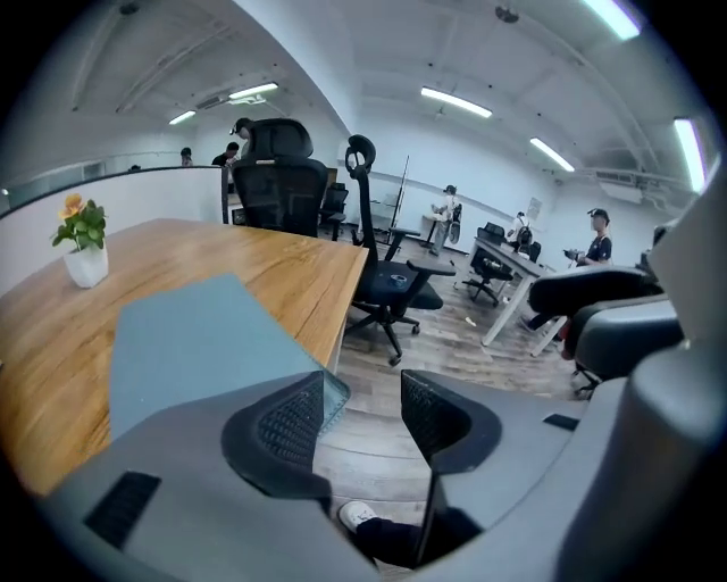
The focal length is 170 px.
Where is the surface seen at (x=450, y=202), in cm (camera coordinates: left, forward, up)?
(-207.2, 357.3, 205.4)

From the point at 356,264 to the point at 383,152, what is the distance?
4.310 meters

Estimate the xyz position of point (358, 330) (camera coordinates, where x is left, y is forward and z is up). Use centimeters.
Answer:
(3.6, 130.8, -31.8)

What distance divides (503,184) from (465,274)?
3391 millimetres

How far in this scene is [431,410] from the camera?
65mm

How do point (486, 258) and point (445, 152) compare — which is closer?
point (486, 258)

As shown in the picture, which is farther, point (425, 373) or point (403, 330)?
point (403, 330)

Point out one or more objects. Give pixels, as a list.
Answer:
- notebook (193, 341)

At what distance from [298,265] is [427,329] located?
4.669 feet

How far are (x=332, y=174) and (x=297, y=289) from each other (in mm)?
4376

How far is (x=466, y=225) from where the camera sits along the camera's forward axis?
389.4 centimetres

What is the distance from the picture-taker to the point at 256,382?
0.320ft

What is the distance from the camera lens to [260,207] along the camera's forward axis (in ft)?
2.472

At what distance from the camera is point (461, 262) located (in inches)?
145.20

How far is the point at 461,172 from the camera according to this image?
331.4cm

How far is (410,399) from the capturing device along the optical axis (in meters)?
0.083

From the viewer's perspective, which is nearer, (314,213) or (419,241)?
(314,213)

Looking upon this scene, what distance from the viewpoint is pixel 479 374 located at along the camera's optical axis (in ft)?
3.579
